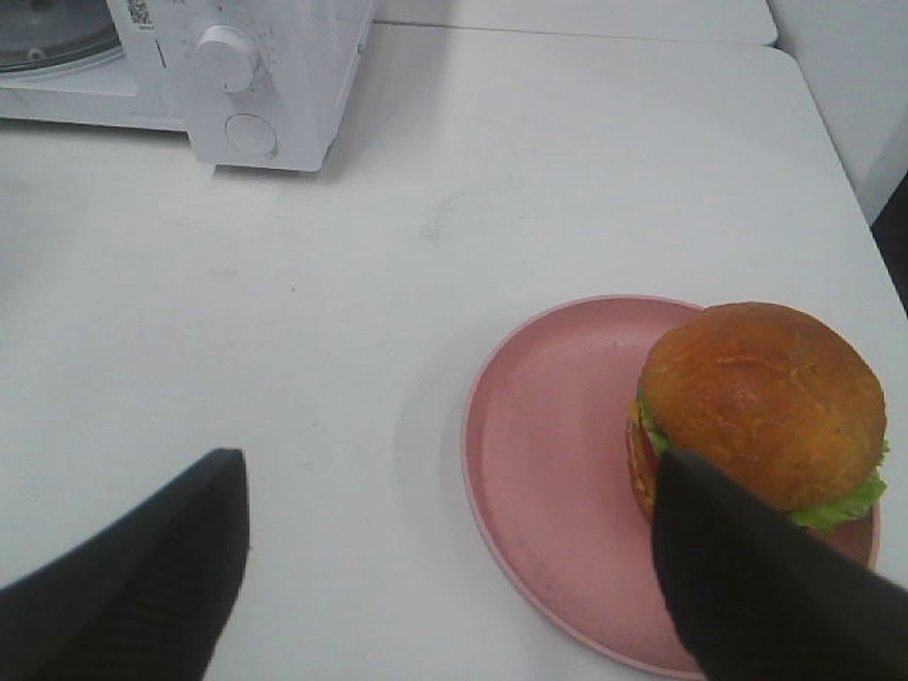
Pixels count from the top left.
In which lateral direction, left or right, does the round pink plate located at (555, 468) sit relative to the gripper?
right
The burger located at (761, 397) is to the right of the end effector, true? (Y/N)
Y
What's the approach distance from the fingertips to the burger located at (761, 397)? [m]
0.163 m
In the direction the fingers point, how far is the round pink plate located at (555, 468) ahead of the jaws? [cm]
22.2 cm
